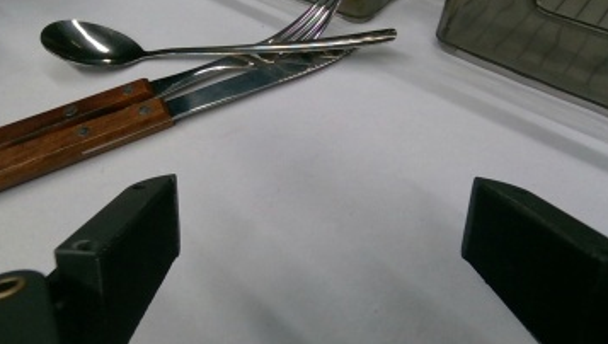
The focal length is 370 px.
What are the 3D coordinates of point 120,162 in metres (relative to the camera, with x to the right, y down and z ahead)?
(-0.079, -0.004, 0.155)

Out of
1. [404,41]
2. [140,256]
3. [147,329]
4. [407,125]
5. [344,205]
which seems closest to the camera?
[140,256]

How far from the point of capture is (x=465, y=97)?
17.0 cm

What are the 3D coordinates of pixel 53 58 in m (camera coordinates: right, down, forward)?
(-0.143, -0.065, 0.202)

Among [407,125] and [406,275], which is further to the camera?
[407,125]

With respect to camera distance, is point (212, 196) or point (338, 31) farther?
point (338, 31)

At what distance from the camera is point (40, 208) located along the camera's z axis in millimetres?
142

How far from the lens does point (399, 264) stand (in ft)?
0.410

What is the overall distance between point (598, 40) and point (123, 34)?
21.9 cm

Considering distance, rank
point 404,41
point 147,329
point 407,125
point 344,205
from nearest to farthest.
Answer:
point 147,329, point 344,205, point 407,125, point 404,41

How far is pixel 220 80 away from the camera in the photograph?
18.2 cm

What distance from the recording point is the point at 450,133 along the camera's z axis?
158mm

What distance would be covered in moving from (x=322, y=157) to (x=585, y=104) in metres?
0.116

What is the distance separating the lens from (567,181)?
14.3 cm

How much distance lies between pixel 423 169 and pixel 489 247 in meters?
0.061

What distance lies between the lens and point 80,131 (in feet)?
0.498

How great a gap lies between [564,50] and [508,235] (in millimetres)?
114

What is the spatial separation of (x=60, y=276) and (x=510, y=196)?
9.1 centimetres

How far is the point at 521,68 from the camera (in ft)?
0.560

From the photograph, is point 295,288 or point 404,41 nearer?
point 295,288

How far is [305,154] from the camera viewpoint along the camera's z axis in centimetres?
15.4

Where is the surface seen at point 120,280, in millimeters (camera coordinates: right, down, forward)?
(-32, 19, 63)

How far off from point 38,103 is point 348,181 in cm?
16.1
